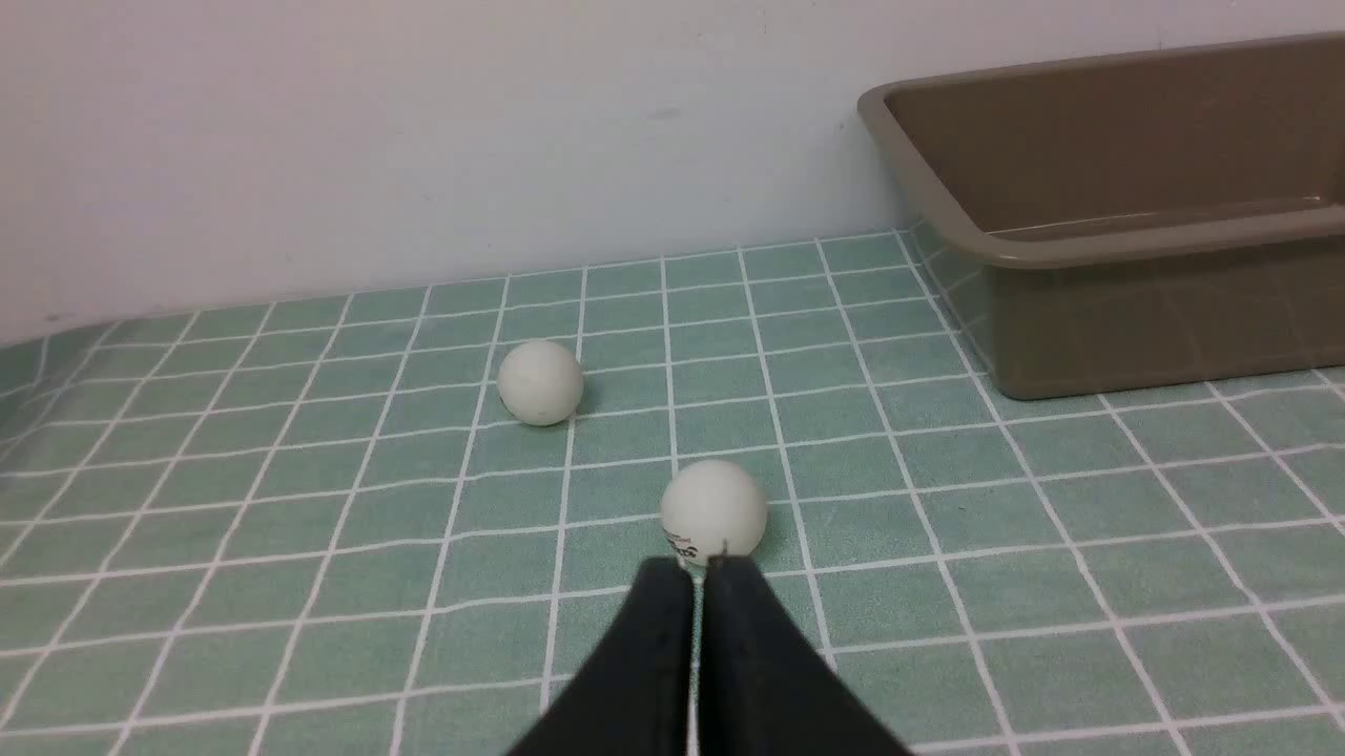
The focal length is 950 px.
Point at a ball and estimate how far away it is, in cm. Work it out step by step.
Pixel: (711, 507)
Opposite edges: (662, 522), (764, 498)
Size in pixels = √((764 − 662)² + (522 − 498)²) = 105 px
Real size ≈ 3.9 cm
Depth = focal length × real size ÷ size in pixels = 950 × 3.9 ÷ 105 = 35.3 cm
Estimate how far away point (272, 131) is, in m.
0.519
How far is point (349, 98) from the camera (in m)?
0.512
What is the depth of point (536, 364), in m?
0.426
